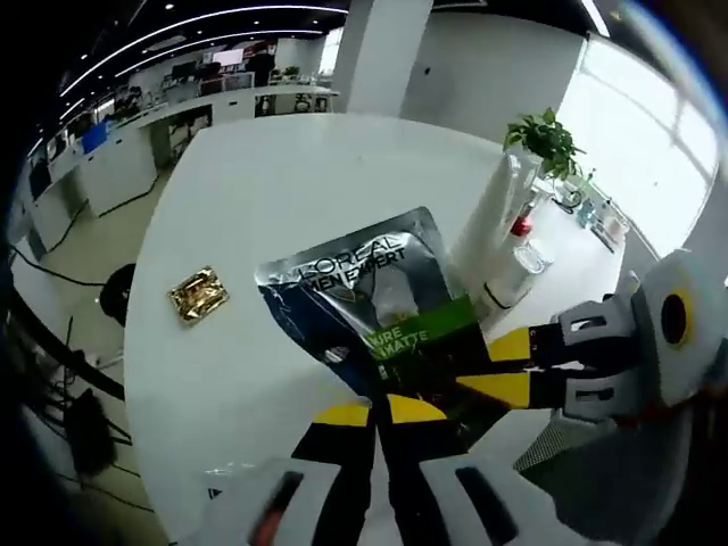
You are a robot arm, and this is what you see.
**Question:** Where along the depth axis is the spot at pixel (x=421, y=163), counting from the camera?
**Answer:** roughly 561mm

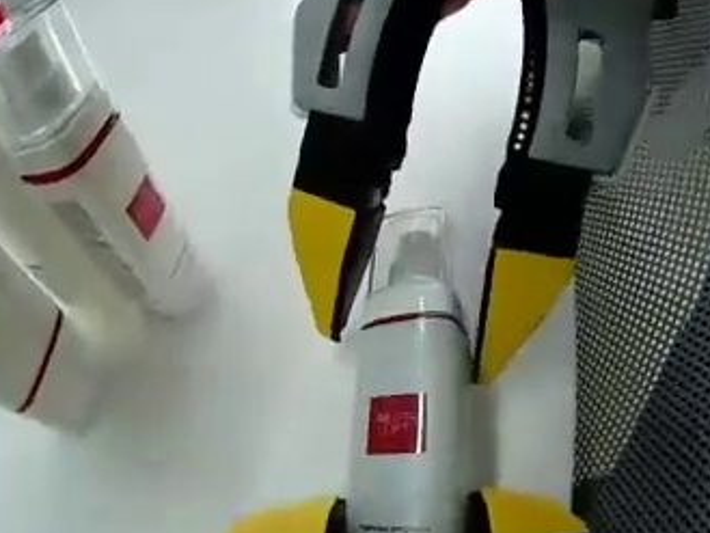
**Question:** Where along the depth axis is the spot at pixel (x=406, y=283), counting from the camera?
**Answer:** roughly 129mm

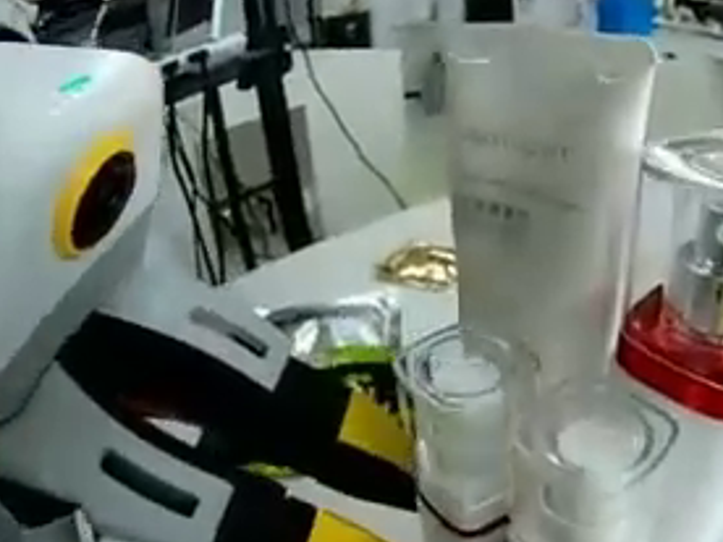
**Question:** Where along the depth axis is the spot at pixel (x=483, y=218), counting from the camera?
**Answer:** roughly 138mm

